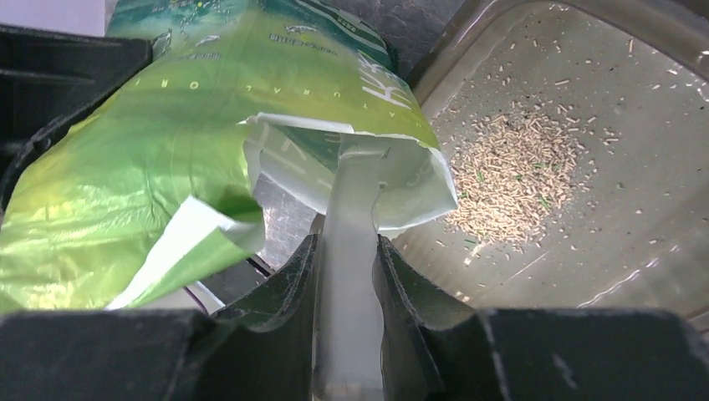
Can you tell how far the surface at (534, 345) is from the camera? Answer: 3.2 centimetres
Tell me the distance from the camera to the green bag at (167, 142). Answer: 12.8 centimetres
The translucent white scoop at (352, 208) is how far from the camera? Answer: 14.3 centimetres
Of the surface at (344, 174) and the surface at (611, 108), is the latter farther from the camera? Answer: yes
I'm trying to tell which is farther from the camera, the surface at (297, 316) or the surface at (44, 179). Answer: the surface at (44, 179)
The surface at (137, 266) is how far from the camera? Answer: 12.5 centimetres
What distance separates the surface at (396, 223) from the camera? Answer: 17.0 centimetres
